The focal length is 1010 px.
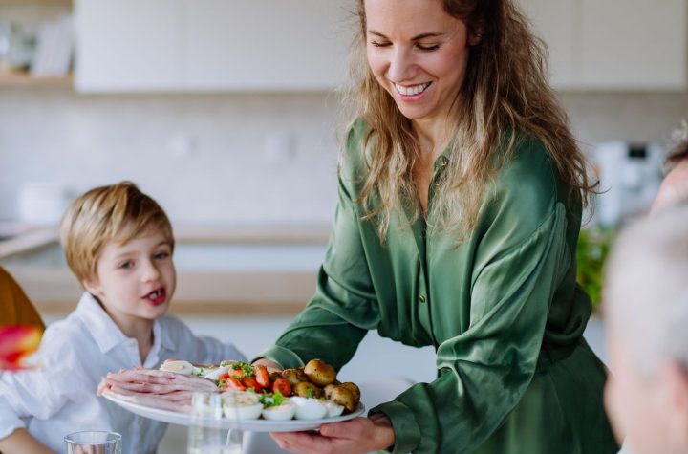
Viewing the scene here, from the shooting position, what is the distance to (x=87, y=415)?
1995mm

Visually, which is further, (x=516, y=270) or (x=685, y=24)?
(x=685, y=24)

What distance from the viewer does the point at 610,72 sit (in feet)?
15.8

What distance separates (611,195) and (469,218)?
350 centimetres

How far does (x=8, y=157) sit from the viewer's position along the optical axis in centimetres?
532

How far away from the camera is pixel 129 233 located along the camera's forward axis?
2.15m

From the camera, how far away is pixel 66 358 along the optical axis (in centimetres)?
203

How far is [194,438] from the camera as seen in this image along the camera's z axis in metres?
1.14

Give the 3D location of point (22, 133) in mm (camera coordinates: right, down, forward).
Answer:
(-1695, -494, 5324)

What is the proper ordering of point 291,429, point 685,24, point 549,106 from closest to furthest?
point 291,429 → point 549,106 → point 685,24

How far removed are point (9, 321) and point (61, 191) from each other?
2.88 m

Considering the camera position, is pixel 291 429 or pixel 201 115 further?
pixel 201 115

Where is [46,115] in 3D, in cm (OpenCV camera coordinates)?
(-157, -59, 531)

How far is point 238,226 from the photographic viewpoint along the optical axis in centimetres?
512

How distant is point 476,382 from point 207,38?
11.5 ft

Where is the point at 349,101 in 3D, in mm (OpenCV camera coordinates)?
(10, -236, 1901)

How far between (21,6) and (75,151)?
0.78 m

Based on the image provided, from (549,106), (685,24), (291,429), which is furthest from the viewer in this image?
(685,24)

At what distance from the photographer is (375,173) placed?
1799 mm

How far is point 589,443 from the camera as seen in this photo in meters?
1.75

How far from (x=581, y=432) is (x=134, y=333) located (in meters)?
1.00

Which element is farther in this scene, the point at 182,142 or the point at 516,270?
the point at 182,142

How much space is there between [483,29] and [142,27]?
3.40 metres
